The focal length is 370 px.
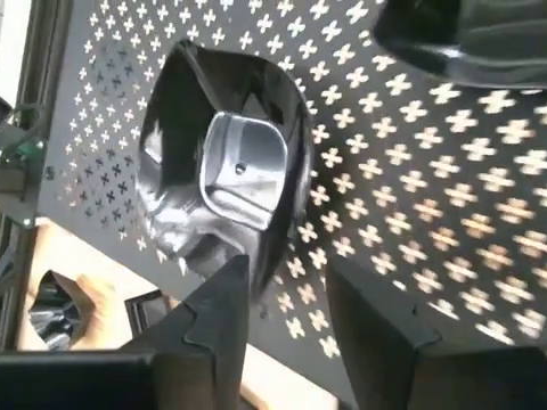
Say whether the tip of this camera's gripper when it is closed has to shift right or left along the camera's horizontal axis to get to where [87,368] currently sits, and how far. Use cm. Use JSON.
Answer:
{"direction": "left", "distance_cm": 2.3}

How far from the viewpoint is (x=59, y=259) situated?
0.488 meters

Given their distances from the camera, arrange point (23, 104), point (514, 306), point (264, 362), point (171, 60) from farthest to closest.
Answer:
point (23, 104) > point (264, 362) > point (171, 60) > point (514, 306)

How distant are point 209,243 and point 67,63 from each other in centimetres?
16.2

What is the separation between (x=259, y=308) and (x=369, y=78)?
10.5 centimetres

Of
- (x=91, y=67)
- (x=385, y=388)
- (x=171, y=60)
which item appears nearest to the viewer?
(x=385, y=388)

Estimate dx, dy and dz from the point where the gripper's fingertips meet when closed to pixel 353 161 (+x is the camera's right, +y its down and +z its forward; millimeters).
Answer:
(25, -35, 33)

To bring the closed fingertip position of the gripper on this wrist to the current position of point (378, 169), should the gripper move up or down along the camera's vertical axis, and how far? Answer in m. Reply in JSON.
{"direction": "up", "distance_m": 0.032}

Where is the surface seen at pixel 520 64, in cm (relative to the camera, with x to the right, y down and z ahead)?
(7.7, -4.4, 11.7)

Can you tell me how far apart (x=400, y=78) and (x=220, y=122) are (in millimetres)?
76

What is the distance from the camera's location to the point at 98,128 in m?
0.213

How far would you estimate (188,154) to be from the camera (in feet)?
0.542

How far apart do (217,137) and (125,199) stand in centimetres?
7.4

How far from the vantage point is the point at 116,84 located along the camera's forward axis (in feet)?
0.672

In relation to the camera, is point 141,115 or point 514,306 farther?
point 141,115

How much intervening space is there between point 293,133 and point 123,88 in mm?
114

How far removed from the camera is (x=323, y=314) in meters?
0.149

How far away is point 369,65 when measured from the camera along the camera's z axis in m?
0.140

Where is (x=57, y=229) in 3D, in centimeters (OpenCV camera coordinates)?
(-29.6, 3.4, 49.1)

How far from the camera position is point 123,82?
202mm

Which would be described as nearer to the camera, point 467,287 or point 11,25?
point 467,287

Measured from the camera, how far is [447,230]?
12.8cm

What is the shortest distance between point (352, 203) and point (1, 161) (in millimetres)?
506

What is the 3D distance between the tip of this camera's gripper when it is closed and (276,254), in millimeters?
45

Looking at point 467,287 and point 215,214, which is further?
point 215,214

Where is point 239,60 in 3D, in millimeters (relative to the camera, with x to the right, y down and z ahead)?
(-14, -59, 150)

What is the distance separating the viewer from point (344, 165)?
14.5 centimetres
